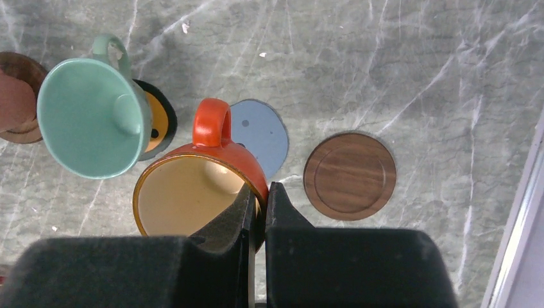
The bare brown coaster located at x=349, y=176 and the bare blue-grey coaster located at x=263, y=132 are 0.095 m apart.
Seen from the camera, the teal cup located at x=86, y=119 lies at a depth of 0.248 m.
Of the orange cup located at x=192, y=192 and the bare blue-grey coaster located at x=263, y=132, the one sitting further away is the bare blue-grey coaster.
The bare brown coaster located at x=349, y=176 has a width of 0.090 m.
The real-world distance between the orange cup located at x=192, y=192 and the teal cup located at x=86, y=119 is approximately 0.171 m.
